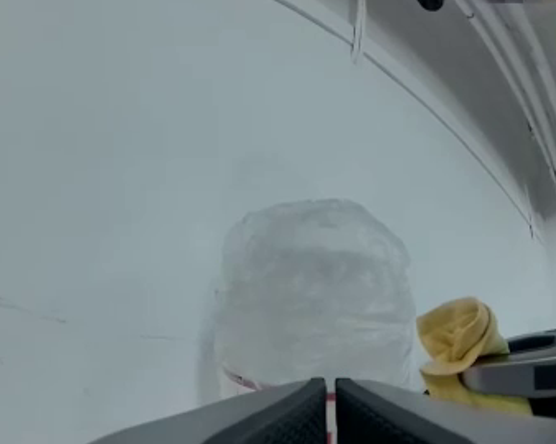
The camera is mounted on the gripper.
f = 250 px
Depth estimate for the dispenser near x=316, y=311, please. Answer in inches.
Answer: 8 inches
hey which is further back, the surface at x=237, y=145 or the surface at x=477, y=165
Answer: the surface at x=477, y=165
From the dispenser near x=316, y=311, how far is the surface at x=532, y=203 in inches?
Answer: 122 inches
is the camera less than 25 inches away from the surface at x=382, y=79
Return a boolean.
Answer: false
